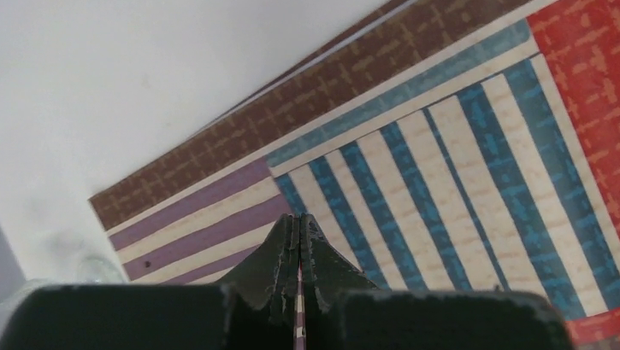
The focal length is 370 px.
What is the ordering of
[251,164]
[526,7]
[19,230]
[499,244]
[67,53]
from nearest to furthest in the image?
1. [526,7]
2. [499,244]
3. [251,164]
4. [67,53]
5. [19,230]

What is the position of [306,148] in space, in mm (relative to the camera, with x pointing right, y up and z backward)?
(-2, 16, -216)

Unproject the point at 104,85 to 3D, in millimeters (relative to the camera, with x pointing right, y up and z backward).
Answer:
(-147, 64, -260)

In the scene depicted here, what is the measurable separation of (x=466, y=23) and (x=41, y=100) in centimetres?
31.0

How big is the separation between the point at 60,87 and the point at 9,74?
59 millimetres

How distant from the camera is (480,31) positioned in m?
0.17

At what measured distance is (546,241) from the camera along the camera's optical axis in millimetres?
183

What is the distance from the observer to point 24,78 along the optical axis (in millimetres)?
289

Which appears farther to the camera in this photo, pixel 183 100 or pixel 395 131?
pixel 183 100

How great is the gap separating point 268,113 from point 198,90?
0.167 ft

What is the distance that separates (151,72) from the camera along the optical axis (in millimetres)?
242

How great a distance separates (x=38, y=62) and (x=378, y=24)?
0.26 metres

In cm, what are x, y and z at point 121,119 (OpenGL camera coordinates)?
(-13.6, 4.0, -26.4)

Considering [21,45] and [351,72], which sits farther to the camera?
[21,45]

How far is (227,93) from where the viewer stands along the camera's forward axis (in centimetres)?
22.6

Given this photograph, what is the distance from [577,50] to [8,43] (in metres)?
0.38

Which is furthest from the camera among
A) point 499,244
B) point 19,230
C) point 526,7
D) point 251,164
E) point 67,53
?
point 19,230

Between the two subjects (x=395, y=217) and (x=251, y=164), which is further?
(x=251, y=164)

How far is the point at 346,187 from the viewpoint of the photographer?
214 millimetres

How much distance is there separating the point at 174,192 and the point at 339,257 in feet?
0.65

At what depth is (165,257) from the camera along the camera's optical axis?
0.28 meters

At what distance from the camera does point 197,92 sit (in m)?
0.23

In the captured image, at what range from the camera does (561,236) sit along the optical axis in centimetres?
18.0
